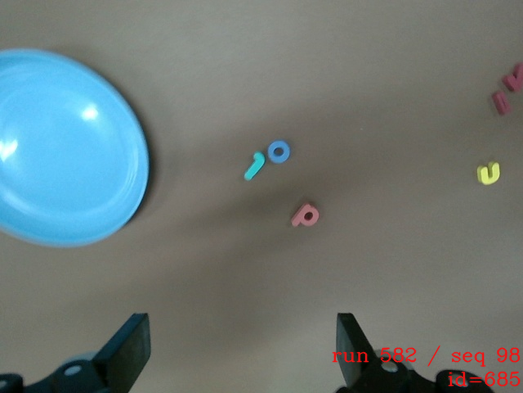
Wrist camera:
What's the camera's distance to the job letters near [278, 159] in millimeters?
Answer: 360 millimeters
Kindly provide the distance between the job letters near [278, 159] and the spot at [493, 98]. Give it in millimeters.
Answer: 255 millimeters
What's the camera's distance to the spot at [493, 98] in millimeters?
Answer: 357 millimeters
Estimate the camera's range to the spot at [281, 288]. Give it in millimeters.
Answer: 422 millimeters
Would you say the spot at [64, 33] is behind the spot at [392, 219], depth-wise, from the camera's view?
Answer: no
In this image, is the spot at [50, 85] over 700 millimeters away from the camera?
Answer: no
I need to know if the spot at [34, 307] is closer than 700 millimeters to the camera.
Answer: yes
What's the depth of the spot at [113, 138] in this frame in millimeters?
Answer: 336 millimeters
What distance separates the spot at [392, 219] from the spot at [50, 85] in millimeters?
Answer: 408 millimeters
